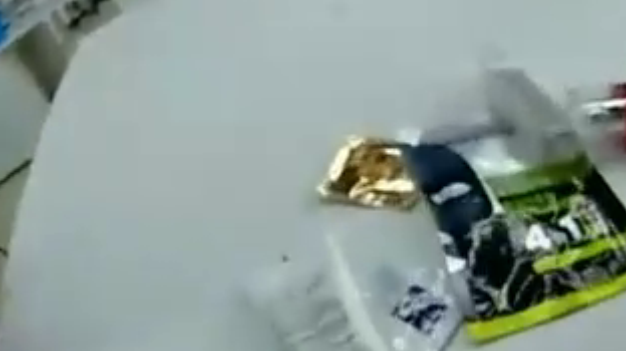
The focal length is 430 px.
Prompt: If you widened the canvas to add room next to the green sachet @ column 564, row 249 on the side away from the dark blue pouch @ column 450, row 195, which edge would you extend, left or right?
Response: right

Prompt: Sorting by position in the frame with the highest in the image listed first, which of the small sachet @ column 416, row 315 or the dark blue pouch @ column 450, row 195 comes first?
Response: the dark blue pouch

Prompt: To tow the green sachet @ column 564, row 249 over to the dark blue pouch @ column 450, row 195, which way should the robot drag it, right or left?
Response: left

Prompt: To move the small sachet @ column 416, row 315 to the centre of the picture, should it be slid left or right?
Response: left

